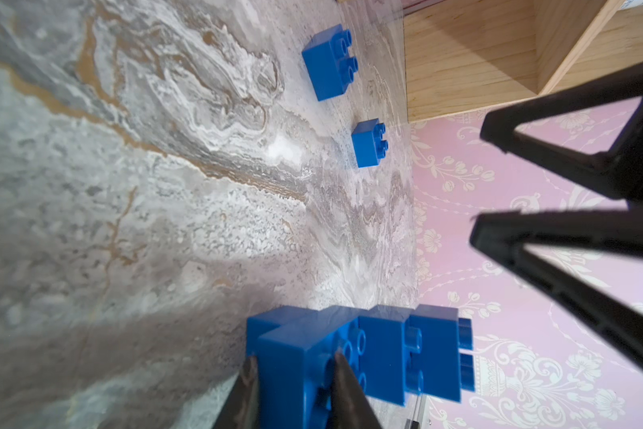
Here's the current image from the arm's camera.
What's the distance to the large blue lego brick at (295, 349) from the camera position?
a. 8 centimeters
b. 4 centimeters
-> a. 8 centimeters
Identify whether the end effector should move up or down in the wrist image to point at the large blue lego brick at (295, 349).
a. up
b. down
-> a. up
